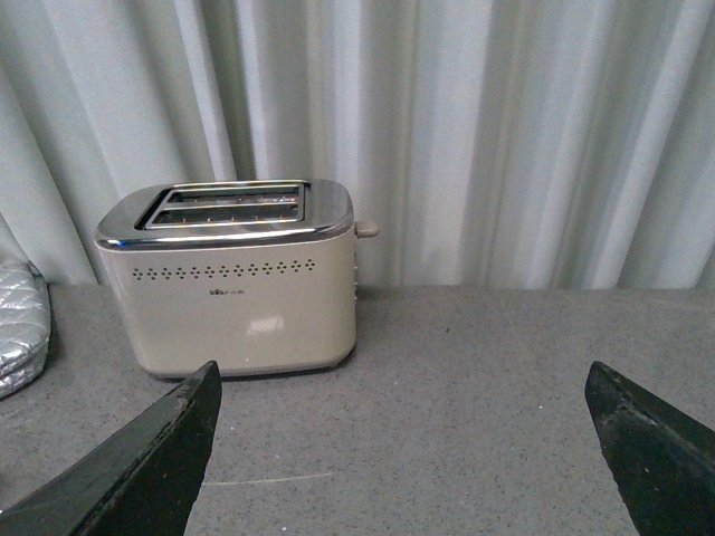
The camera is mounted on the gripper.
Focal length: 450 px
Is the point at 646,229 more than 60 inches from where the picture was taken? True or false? False
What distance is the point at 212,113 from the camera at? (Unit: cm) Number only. 56.1
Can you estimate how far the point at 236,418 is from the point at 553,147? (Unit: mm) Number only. 502
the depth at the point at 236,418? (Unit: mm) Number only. 453
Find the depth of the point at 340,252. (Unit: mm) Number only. 435
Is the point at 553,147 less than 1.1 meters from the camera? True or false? True
